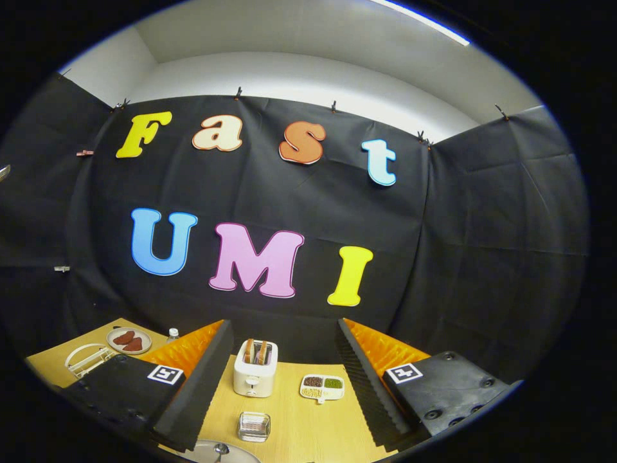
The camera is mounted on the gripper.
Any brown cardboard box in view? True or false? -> false
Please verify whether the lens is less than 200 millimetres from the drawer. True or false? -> not found
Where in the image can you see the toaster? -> (x=255, y=376)
